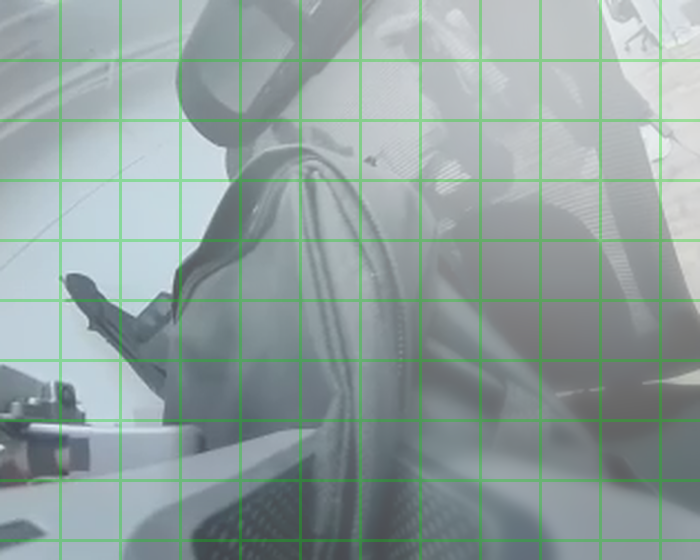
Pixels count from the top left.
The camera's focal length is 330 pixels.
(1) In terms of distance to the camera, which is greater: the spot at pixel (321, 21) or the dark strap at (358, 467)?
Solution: the spot at pixel (321, 21)
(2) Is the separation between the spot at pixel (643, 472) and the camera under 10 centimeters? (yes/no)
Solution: no
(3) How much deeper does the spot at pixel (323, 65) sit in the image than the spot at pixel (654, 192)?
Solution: 14.0 centimeters
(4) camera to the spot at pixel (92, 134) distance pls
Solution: 235.2 centimeters
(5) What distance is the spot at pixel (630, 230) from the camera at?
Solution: 23.8 centimeters
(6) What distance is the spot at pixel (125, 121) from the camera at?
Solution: 252.5 centimeters
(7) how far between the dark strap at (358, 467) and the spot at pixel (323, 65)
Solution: 40.4 centimeters
